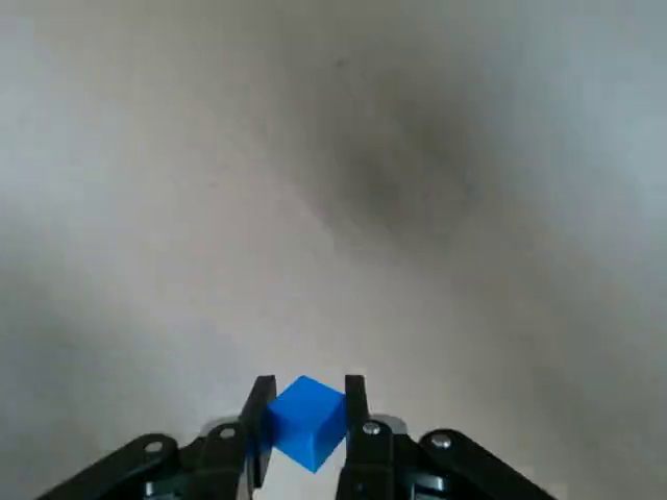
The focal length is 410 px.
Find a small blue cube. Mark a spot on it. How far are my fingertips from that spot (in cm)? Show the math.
Where the fingertips would meet: pixel (312, 393), depth ≈ 15.6 cm
Small blue cube: pixel (309, 410), depth ≈ 13.2 cm
Ahead = object depth − fingertip depth = 13.2 − 15.6 = -2.4 cm
Right of the fingertips ≈ 0.0 cm
Down from the fingertips ≈ -0.2 cm
Distance = √(ahead² + right² + down²) = √((-2.4)² + 0.0² + (-0.2)²) = 2.4 cm
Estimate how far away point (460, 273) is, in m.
0.248
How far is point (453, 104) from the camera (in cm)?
23.0
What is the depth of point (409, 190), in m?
0.238
